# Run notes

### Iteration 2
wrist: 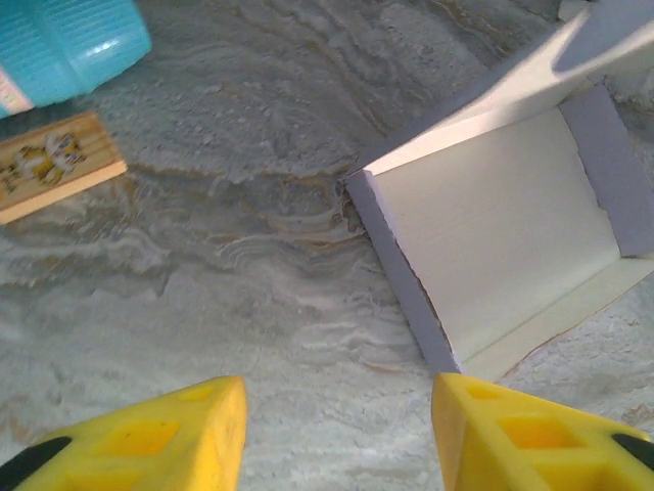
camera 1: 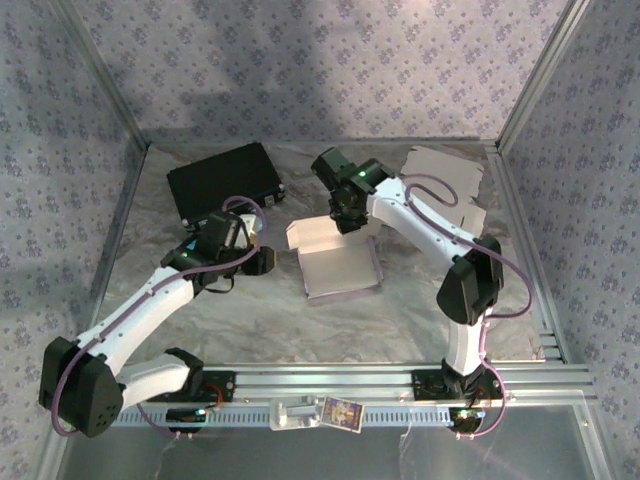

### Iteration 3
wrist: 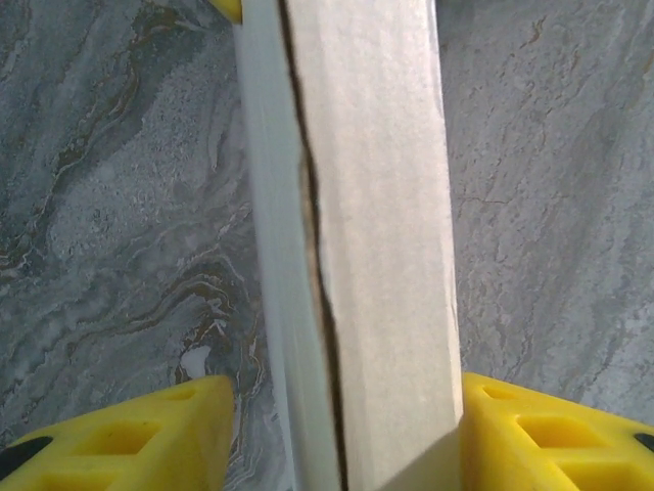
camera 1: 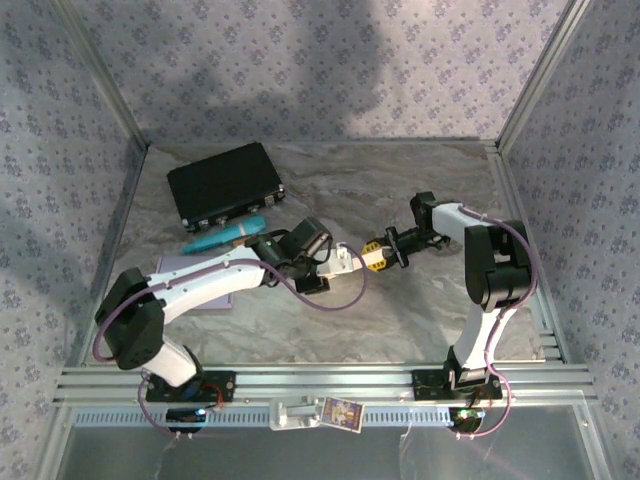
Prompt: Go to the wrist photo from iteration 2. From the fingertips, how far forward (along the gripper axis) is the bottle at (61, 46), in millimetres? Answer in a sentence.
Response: The bottle at (61, 46) is 116 millimeters ahead.

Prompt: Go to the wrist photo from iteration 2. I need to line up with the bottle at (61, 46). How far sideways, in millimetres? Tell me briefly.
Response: Probably 116 millimeters left.

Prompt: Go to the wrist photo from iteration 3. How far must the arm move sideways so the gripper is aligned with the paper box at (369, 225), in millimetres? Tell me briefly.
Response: Estimate: 5 millimeters right.

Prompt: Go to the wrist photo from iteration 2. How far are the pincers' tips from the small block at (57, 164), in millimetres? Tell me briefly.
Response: Around 171 millimeters to the small block at (57, 164).

